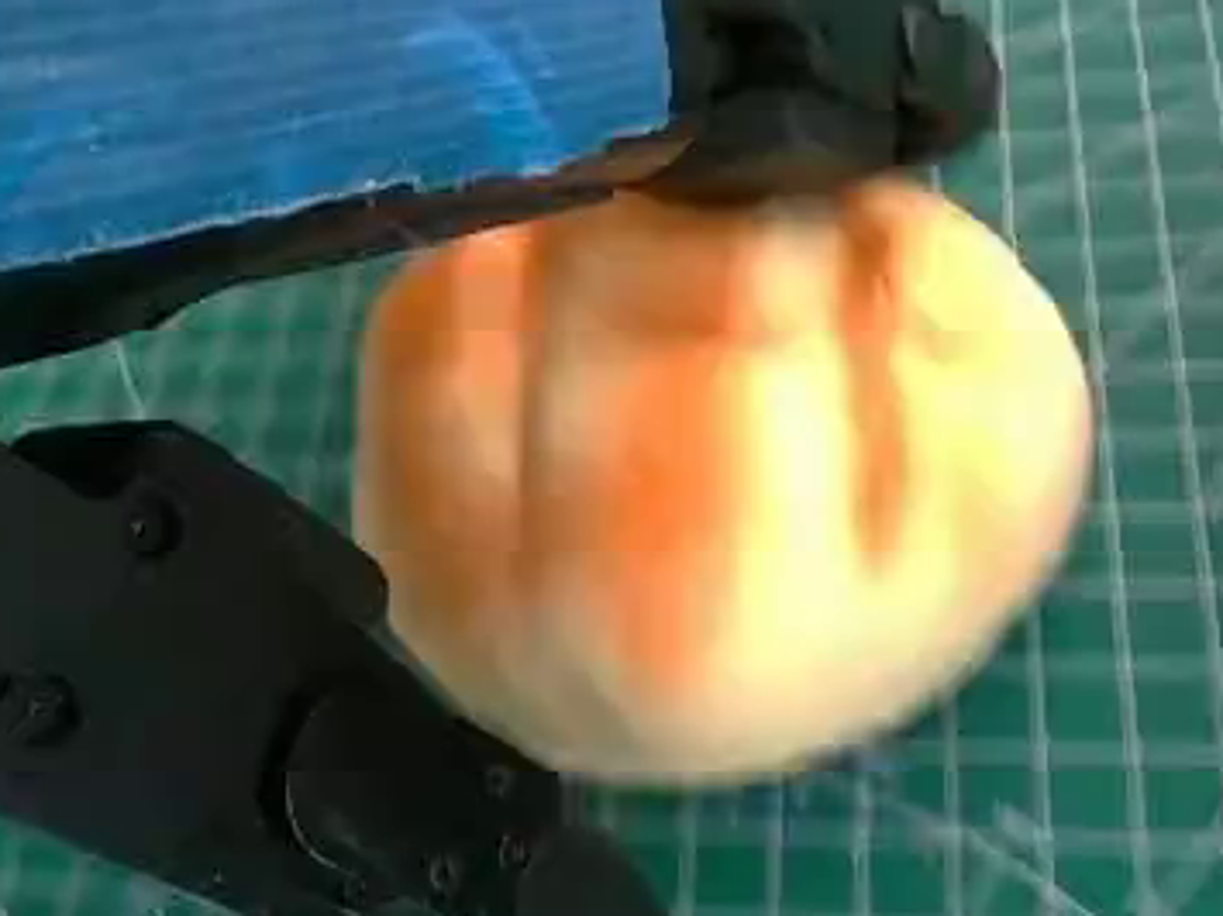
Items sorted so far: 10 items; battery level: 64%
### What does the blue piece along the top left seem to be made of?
It seems to be made of ridged plastic or a similar sheet material.

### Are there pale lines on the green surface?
Yes, pale lines form a grid across it.

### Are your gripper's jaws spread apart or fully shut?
They are spread apart, with a rounded object between them.

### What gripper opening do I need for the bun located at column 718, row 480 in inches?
3.0 inches

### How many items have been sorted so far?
10 items

